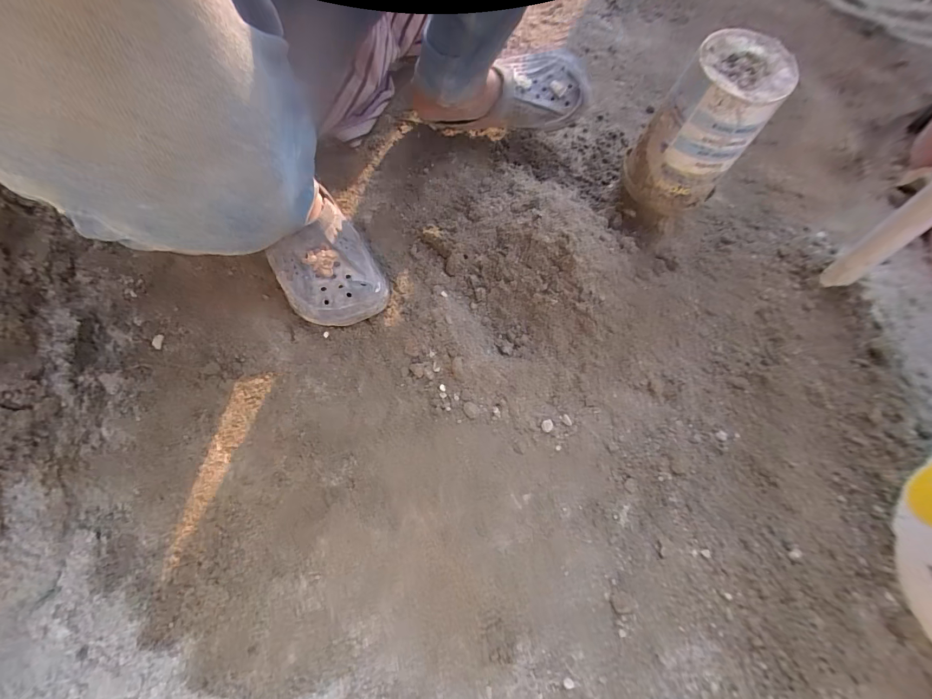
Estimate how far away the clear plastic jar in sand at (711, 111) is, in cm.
46.1
